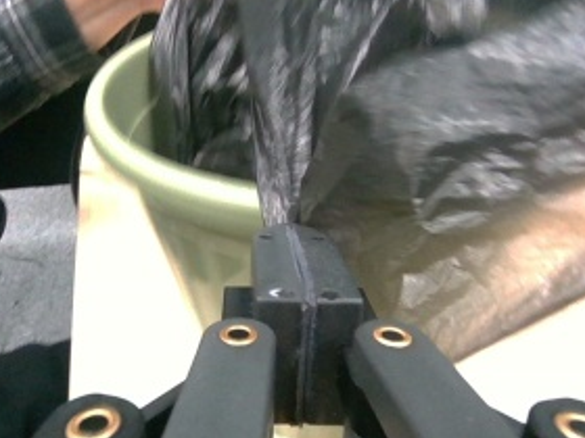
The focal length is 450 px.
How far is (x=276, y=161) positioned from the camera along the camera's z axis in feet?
0.438

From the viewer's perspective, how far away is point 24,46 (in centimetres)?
31.8

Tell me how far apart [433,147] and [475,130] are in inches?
0.44

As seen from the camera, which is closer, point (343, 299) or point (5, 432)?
point (343, 299)

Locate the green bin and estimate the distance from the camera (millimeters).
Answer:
(176, 201), 146 millimeters

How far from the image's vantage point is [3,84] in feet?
1.074

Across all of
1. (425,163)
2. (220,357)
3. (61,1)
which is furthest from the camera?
(61,1)

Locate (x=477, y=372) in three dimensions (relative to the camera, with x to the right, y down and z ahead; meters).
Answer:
(0.122, 0.102, 0.313)

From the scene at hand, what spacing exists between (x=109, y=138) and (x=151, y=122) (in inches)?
2.97

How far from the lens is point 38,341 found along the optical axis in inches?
43.39

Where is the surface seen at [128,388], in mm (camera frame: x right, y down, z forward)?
(-112, 116, 296)

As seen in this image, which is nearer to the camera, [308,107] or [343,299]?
[343,299]

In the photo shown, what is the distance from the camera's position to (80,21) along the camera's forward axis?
1.063 feet

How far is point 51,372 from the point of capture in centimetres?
41.3

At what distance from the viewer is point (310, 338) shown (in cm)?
8.1

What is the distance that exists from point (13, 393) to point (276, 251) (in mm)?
416

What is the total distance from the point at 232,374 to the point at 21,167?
1421mm

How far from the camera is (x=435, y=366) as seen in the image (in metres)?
0.068
